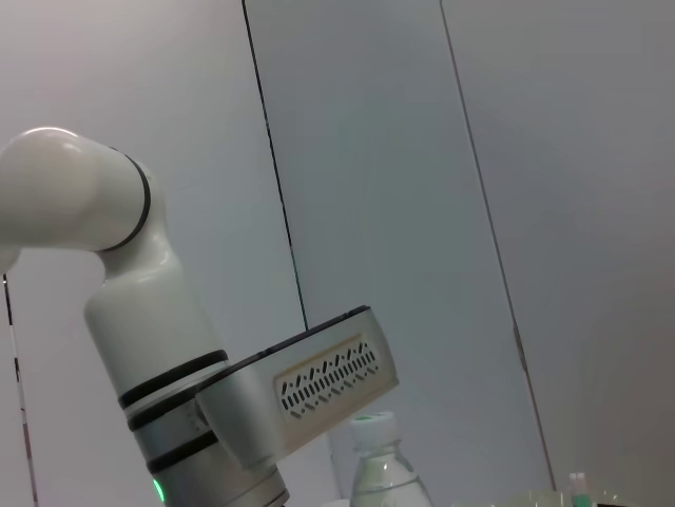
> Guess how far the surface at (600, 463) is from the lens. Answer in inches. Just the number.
24.4
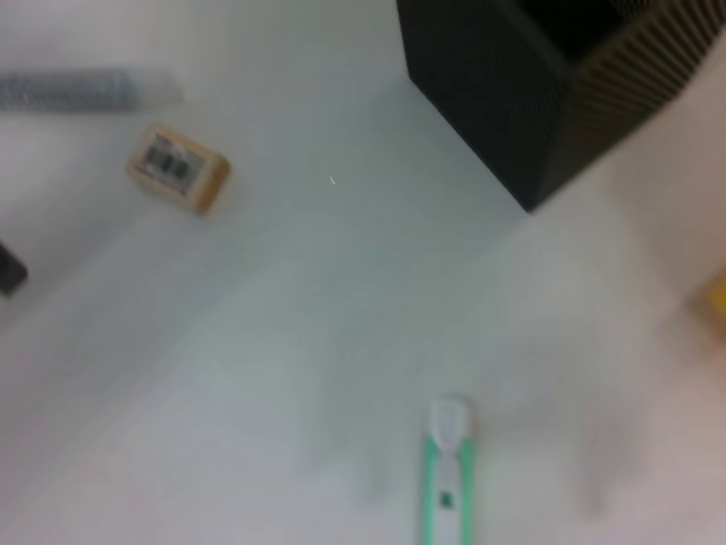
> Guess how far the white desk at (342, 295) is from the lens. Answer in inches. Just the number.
9.9
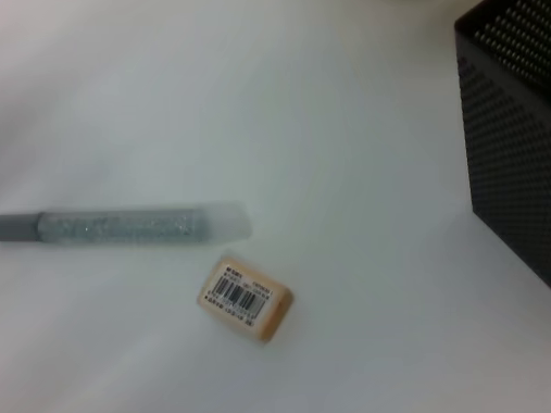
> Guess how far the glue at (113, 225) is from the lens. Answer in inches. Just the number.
11.3
